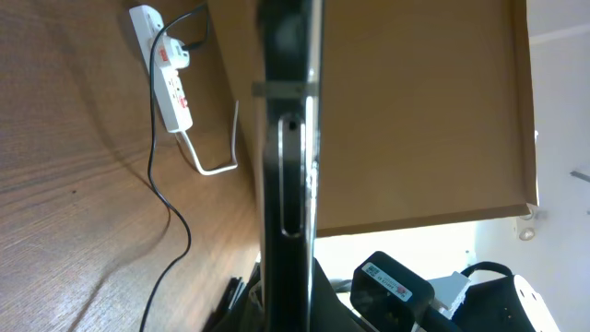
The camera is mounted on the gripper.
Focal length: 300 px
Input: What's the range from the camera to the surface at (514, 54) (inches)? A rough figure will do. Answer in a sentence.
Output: The surface at (514, 54) sits 30 inches from the camera.
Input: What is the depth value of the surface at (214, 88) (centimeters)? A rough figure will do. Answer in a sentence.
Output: The surface at (214, 88) has a depth from the camera of 77 centimeters.
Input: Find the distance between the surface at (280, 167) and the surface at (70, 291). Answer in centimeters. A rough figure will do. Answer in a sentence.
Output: The surface at (280, 167) and the surface at (70, 291) sit about 35 centimeters from each other.
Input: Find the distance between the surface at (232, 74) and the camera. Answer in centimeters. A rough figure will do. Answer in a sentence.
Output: From the viewpoint of this photo, the surface at (232, 74) is 89 centimeters away.
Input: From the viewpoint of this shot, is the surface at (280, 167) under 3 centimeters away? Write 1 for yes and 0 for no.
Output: 0
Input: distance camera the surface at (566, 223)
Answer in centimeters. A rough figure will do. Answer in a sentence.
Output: In camera coordinates, the surface at (566, 223) has a depth of 255 centimeters.
